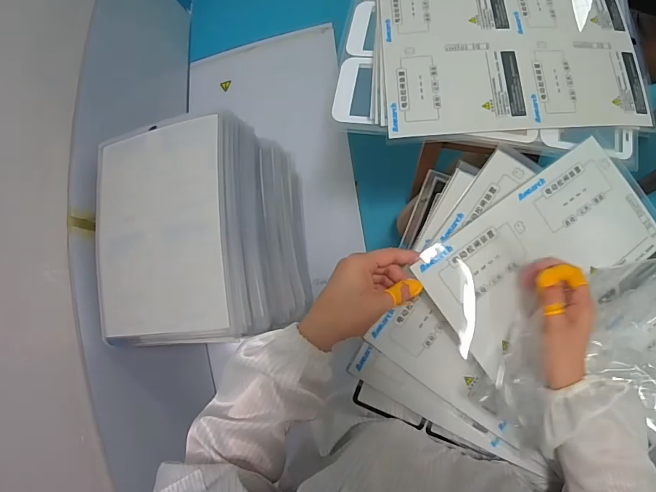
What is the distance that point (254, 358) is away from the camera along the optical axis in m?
0.402

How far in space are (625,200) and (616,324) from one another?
0.149 m

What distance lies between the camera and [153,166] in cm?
80.6

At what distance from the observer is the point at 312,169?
123.3 cm

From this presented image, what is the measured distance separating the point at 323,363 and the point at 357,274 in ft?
0.301

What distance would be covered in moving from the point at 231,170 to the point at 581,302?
0.621 meters

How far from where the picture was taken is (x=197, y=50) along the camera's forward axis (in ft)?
4.745

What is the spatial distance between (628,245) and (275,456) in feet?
1.469

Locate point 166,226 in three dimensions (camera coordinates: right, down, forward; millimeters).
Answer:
(-304, -34, 791)

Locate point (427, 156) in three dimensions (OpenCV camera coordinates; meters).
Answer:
(0.178, -0.164, 0.783)

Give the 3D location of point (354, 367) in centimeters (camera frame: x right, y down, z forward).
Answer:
(2.9, 14.4, 51.8)

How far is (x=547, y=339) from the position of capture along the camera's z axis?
1.225ft

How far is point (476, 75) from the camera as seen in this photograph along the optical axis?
52.7 cm

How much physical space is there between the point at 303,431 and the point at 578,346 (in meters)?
0.324

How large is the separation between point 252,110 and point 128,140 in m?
0.534

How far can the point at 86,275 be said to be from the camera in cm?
80.7

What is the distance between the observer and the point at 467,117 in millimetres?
521

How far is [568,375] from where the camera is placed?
364mm
